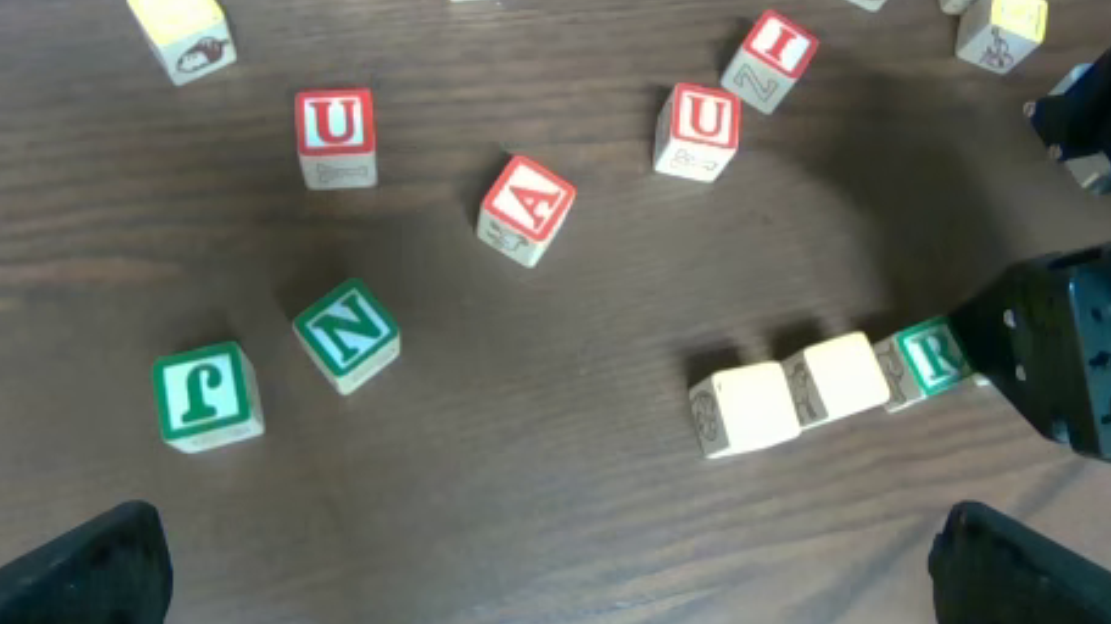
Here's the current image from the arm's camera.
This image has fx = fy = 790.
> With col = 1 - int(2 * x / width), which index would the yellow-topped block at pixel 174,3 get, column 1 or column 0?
column 1
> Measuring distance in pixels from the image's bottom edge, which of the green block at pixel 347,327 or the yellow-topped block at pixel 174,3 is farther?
the yellow-topped block
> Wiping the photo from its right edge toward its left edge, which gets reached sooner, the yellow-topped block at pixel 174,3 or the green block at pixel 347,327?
the green block
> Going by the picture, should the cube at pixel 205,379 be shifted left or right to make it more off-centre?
left
